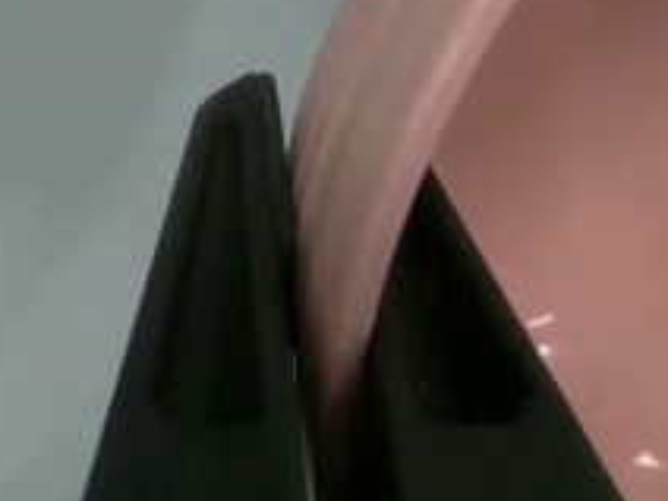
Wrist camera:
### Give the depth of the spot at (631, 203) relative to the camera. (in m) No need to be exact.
~0.15 metres

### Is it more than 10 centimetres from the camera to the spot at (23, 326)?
yes

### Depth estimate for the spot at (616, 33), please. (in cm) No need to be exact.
~14 centimetres

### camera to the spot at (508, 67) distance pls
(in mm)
~133 millimetres

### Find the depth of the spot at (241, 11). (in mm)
~237 millimetres

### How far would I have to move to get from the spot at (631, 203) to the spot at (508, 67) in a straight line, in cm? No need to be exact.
~3 centimetres

